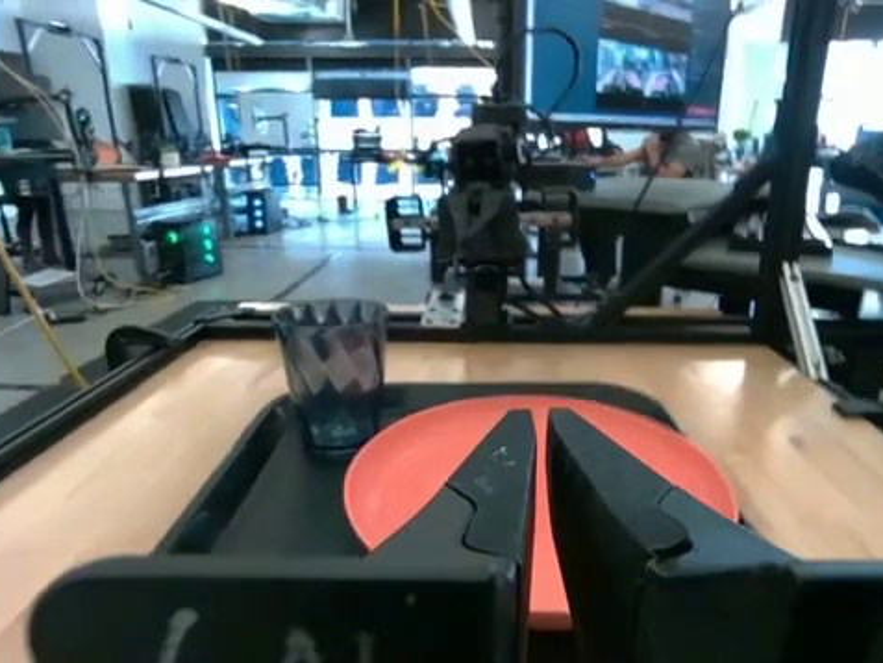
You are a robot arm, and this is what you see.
<question>Teleop here, how wide is the cup so I can set the jaws? A rough figure will do.</question>
<answer>8cm</answer>
<question>how long the cup in real life
A rough figure will do.</question>
<answer>13cm</answer>
<question>What's the camera's distance to the cup? A rough figure will do.</question>
<answer>46cm</answer>
